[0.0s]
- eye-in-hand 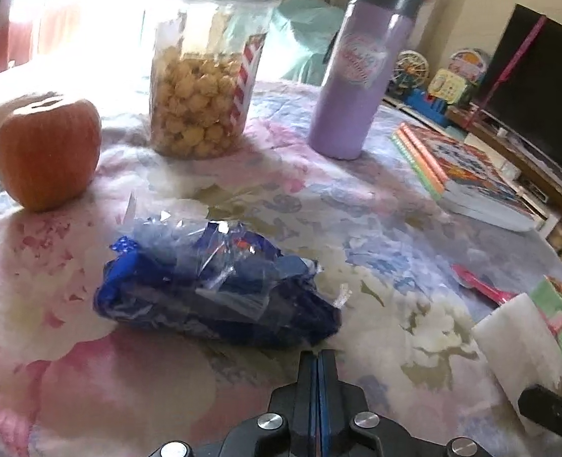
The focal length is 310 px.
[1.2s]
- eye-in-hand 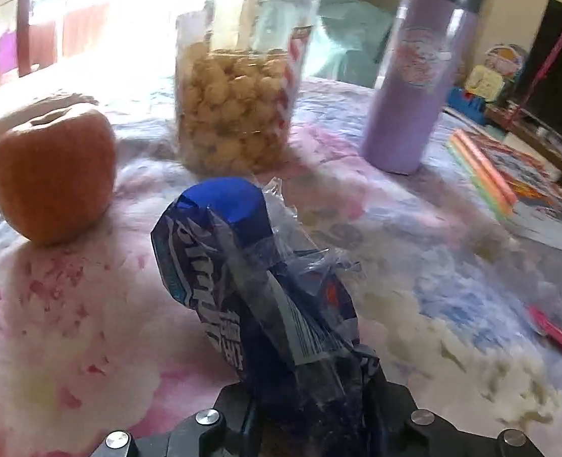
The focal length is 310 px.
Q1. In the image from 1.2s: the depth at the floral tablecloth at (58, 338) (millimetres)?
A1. The camera is 118 millimeters from the floral tablecloth at (58, 338).

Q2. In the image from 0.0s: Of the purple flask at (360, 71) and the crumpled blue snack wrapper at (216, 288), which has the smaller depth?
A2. Looks like the crumpled blue snack wrapper.

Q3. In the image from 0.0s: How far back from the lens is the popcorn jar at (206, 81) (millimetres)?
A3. Estimated at 221 millimeters.

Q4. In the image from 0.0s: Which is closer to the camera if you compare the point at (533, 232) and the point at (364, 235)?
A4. The point at (364, 235), it seems.

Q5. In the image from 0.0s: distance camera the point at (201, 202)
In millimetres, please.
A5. 219 millimeters or so.

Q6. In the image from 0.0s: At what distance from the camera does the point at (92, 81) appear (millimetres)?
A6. I'd estimate 444 millimeters.

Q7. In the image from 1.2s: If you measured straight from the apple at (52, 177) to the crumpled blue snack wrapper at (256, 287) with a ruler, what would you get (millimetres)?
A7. roughly 143 millimeters

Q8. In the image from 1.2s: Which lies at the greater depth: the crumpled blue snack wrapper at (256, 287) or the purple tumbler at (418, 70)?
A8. The purple tumbler.

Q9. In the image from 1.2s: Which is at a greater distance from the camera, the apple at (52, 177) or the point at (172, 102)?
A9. Probably the point at (172, 102).

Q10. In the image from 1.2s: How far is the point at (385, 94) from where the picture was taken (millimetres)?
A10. Depth: 227 millimeters.

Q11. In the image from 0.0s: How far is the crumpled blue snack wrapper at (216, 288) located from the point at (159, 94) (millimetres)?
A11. approx 191 millimeters

